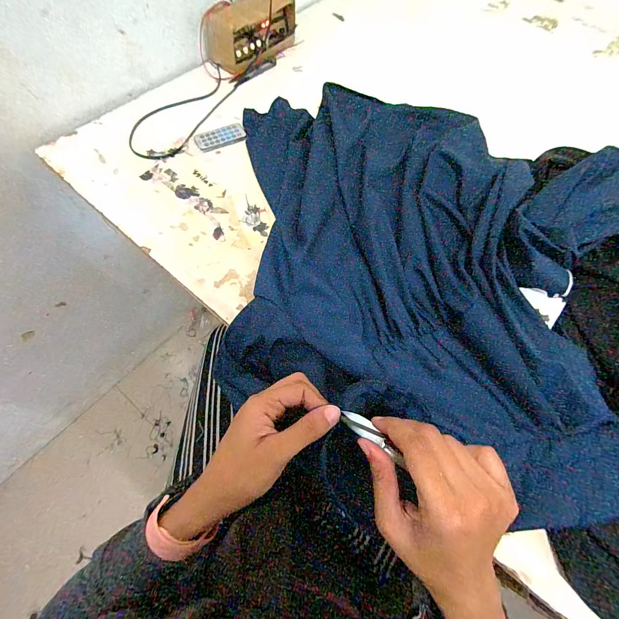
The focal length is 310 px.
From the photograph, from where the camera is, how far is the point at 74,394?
987 mm

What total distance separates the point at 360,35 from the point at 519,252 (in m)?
0.660

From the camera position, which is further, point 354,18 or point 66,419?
point 66,419

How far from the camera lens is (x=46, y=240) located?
63.1cm

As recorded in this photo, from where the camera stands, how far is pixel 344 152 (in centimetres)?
50.8

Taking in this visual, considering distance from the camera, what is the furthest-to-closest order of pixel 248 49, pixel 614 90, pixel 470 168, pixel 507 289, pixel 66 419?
pixel 66 419 > pixel 614 90 > pixel 248 49 > pixel 470 168 > pixel 507 289

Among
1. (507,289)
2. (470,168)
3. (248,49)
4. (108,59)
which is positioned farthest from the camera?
(248,49)

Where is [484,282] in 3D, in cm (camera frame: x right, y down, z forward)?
(21.3, -3.3, 37.8)

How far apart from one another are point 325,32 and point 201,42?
27.6cm

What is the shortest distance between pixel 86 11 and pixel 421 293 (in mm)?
638

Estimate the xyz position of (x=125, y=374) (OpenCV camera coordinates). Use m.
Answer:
(-0.639, 0.227, 1.081)

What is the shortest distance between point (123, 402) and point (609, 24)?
1.735 metres

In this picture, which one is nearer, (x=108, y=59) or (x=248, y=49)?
(x=108, y=59)

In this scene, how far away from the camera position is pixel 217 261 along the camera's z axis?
44.3 centimetres

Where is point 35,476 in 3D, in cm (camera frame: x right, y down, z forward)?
(-86.0, 52.6, 97.5)

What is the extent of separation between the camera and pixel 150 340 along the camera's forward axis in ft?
3.579

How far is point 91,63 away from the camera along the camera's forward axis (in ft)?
1.639

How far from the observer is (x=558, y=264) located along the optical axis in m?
0.343

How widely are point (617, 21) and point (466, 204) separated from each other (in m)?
0.832

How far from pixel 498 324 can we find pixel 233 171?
1.480 ft

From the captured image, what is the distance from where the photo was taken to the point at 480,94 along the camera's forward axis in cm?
65.7

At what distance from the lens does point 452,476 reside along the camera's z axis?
208 mm

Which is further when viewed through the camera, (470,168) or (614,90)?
(614,90)
